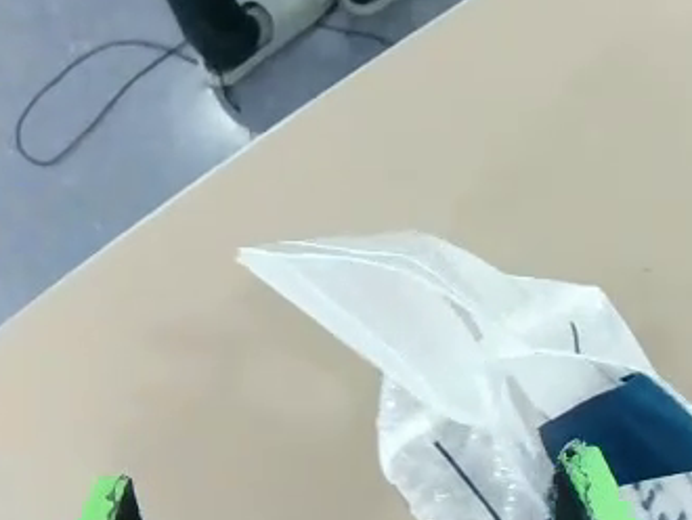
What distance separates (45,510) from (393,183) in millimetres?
297

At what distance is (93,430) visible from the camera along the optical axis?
440 millimetres

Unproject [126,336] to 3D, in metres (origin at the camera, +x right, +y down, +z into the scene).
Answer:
(-0.133, 0.046, 0.447)

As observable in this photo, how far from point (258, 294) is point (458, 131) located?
155 millimetres

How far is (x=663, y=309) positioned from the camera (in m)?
0.429

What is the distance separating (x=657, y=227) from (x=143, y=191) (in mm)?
1125

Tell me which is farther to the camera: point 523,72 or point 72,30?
point 72,30

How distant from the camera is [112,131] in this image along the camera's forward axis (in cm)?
142.2

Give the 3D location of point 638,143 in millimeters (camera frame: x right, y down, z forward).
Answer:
(181, -73, 446)

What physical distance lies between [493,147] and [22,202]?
3.958 feet

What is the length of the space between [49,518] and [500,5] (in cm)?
43.3

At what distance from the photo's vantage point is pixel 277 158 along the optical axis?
17.96 inches

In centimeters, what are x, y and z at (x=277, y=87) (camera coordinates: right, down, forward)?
(-13.1, -32.9, 141.8)

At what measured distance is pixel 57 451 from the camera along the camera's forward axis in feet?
1.441

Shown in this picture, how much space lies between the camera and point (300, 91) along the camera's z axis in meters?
1.414

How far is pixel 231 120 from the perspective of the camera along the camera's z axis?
1413mm

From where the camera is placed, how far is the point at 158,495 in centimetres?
43.2

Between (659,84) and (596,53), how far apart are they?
4.6 centimetres

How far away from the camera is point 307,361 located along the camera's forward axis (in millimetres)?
438

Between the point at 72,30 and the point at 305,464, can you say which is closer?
the point at 305,464

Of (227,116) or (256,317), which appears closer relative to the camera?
(256,317)
